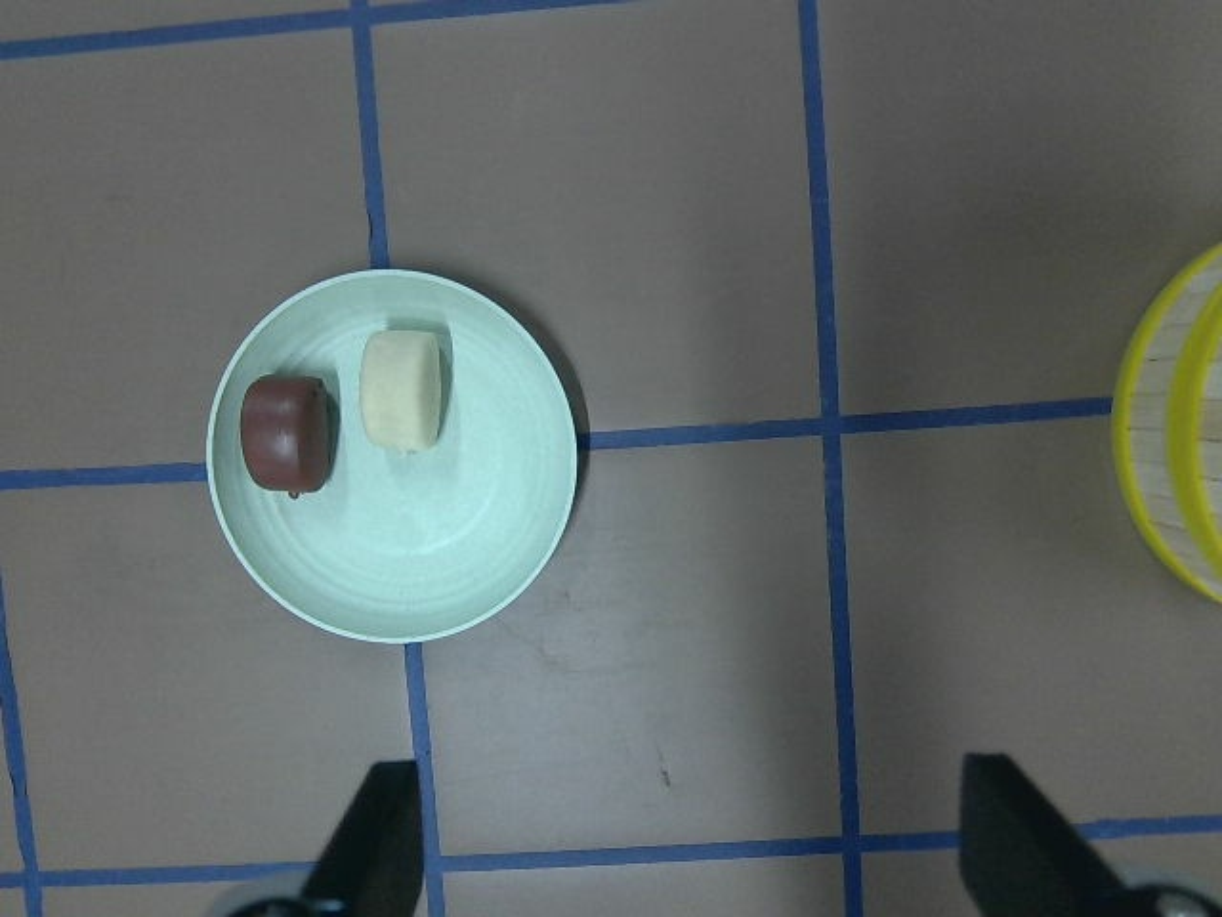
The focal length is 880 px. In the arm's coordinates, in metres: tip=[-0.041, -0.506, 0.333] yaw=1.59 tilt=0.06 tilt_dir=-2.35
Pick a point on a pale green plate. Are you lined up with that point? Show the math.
Pale green plate: pixel (413, 545)
Spot straight below the gripper: (665, 527)
Error right in the picture ~ -0.142 m
Error up in the picture ~ -0.008 m
Picture right, in the arm's axes = (cos(yaw), sin(yaw)) = (cos(1.59), sin(1.59)) = (-0.019, 1.000)
Picture up, in the arm's axes = (-sin(yaw), cos(yaw)) = (-1.000, -0.019)
Move = error right * picture right + error up * picture up = -0.142 * (-0.019, 1.000) + (-0.008) * (-1.000, -0.019) = (0.011, -0.142) m
Target = tip + move = (-0.041, -0.506) + (0.011, -0.142) = (-0.030, -0.648) m
Distance to move = sqrt(0.011**2 + (-0.142)**2) = 0.142 m
Lined up (within 0.02 m)? 0.142 >= 0.02, so no
